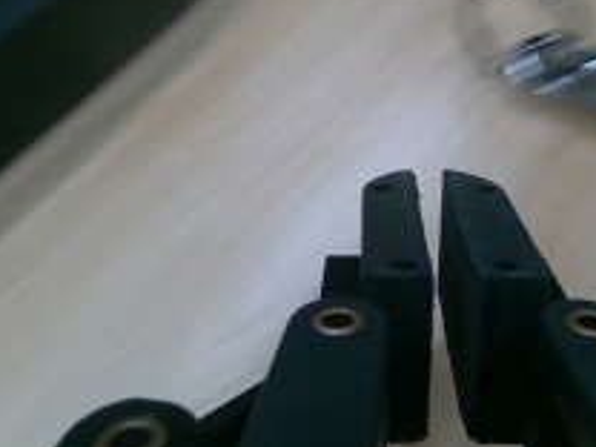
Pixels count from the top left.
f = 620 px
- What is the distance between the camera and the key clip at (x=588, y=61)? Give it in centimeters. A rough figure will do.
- about 15 centimeters
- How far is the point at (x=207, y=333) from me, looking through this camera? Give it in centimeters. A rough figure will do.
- about 13 centimeters
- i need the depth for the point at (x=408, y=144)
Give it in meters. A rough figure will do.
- about 0.15 meters
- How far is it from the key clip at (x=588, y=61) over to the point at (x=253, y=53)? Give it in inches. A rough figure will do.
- about 3 inches
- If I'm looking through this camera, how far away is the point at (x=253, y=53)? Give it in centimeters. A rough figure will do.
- about 17 centimeters
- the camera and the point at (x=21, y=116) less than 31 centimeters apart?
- yep
